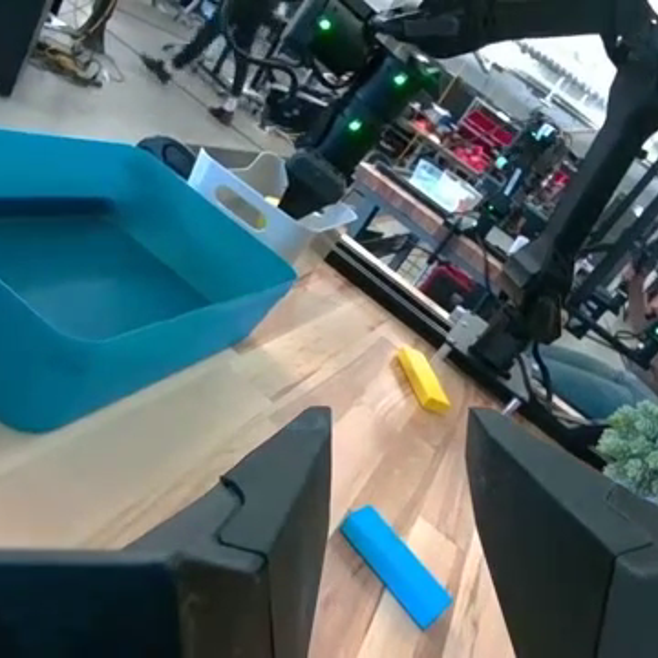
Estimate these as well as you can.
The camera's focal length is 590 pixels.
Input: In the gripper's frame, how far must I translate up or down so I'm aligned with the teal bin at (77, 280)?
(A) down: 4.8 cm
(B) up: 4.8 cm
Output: A
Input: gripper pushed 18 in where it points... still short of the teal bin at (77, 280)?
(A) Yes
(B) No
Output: B
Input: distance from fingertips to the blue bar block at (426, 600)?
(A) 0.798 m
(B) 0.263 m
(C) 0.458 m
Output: B
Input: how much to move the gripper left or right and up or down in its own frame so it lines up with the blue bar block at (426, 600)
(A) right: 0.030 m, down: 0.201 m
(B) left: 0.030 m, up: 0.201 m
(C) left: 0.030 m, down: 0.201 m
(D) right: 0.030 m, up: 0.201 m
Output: A
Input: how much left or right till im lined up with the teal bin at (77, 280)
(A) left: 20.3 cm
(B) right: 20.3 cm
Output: A
